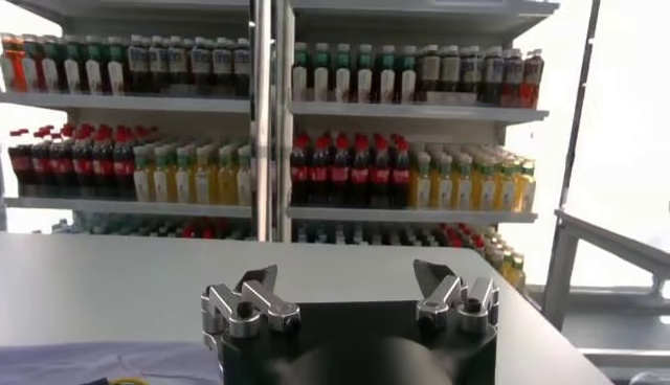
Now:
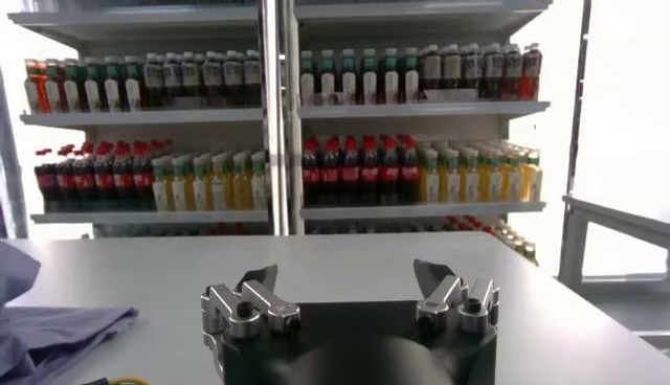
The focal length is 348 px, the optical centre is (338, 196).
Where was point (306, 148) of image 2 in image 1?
[296, 144]
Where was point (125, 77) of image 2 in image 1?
[107, 59]
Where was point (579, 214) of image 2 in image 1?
[570, 231]
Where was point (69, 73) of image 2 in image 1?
[48, 51]
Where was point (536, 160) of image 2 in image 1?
[531, 170]
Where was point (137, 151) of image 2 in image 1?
[119, 137]
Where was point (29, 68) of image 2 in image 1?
[5, 43]
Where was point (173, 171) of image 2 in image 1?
[155, 160]
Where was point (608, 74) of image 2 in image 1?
[609, 85]
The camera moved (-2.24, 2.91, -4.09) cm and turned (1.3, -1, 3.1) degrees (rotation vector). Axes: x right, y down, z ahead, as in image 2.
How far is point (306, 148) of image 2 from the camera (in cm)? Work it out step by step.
Match in image 1: (296, 144)
Lens distortion: small
With the camera's turn undone = (296, 144) rotated by (-1.3, 1, -3.1) degrees = (300, 154)
Disparity in x = 300 − 306 = -6 px, too small to triangulate
Estimated depth ≈ 124.6 cm
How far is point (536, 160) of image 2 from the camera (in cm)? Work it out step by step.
Match in image 1: (531, 170)
Lens distortion: small
With the camera's turn undone = (531, 170) rotated by (-1.3, 1, -3.1) degrees = (537, 167)
Disparity in y = 167 − 160 = 7 px, too small to triangulate
Estimated depth ≈ 122.4 cm
